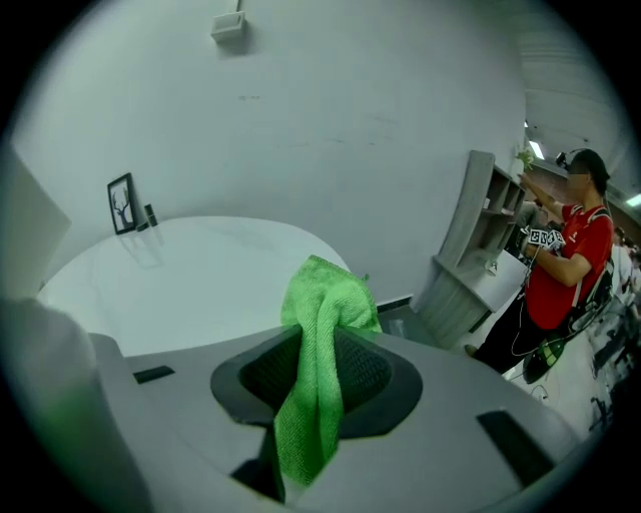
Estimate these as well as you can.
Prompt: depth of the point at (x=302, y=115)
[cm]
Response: Roughly 34.1 cm.

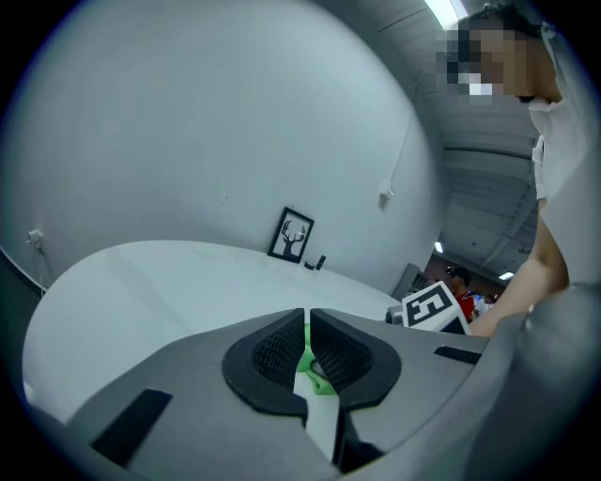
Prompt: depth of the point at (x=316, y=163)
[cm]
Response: Roughly 55.3 cm.

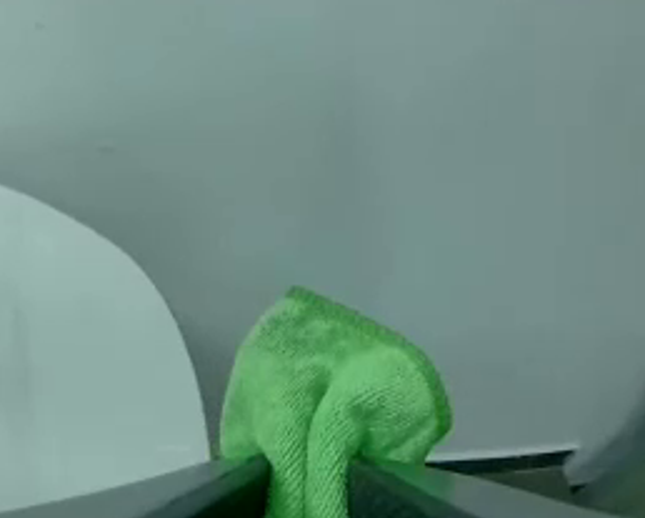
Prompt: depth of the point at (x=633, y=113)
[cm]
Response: Roughly 32.8 cm.

